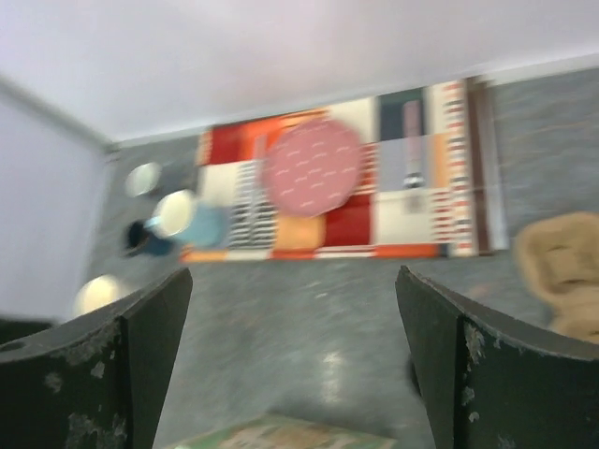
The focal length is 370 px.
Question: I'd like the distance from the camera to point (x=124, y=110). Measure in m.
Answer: 0.837m from the camera.

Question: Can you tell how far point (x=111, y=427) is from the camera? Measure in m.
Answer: Maybe 0.087m.

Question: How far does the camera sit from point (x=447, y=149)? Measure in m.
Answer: 0.586m, roughly.

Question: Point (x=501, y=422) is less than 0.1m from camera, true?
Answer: Yes.

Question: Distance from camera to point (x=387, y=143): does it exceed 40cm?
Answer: Yes.

